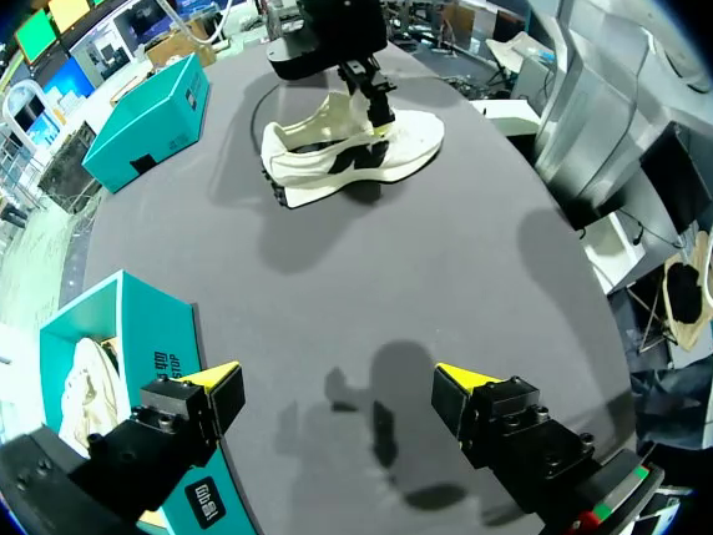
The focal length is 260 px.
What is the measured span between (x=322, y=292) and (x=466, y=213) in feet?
0.767

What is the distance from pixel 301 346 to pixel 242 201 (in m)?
0.251

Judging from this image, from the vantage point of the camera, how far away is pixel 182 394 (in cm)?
5.9

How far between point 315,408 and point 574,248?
45.4 centimetres

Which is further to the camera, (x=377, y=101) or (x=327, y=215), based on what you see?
(x=327, y=215)

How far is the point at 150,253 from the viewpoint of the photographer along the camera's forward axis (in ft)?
1.207

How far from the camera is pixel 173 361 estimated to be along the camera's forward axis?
24.0cm

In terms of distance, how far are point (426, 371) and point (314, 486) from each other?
19.9cm

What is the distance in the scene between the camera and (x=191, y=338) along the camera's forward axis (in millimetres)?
295

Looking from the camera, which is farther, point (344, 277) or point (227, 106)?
point (227, 106)

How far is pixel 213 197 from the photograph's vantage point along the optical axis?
1.315 feet

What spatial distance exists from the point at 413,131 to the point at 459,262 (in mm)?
206

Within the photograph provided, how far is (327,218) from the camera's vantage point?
0.366m

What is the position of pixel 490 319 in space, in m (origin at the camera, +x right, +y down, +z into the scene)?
(0.169, 0.065, 0.297)

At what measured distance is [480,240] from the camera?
34.0 centimetres

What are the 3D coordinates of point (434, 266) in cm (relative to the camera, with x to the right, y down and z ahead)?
(10.0, -0.2, 32.9)

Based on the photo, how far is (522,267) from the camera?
320mm

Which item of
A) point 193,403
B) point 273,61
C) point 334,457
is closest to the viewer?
point 193,403

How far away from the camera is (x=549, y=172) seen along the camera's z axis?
0.601 metres

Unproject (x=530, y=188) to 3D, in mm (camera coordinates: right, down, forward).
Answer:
(302, -138, 372)

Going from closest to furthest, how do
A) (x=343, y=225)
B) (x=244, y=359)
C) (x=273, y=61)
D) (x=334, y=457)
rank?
1. (x=273, y=61)
2. (x=334, y=457)
3. (x=244, y=359)
4. (x=343, y=225)

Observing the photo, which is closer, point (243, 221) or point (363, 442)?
point (363, 442)

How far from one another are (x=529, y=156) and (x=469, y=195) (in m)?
0.609
